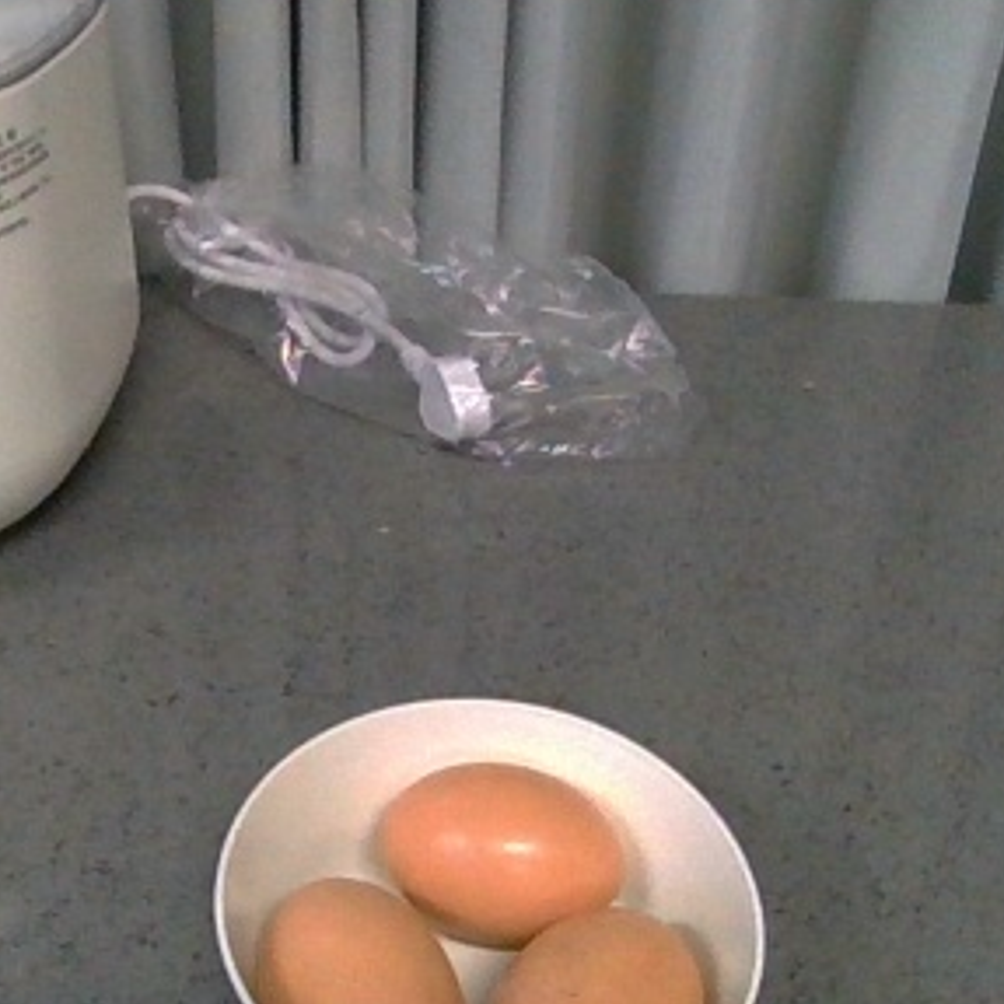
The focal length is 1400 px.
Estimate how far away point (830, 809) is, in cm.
38.6
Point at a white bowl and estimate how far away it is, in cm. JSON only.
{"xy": [306, 823], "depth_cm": 33.5}
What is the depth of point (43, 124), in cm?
42.3
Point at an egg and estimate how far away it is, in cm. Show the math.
Location: (498, 848)
Edges: (404, 891), (591, 805)
Apparent size = sqrt((591 - 404)**2 + (891 - 805)**2) = 206 px
Actual size ~ 4.9 cm
Depth = focal length * actual size / apparent size = 1400 * 4.9 / 206 = 33.3 cm
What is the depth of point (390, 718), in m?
0.35
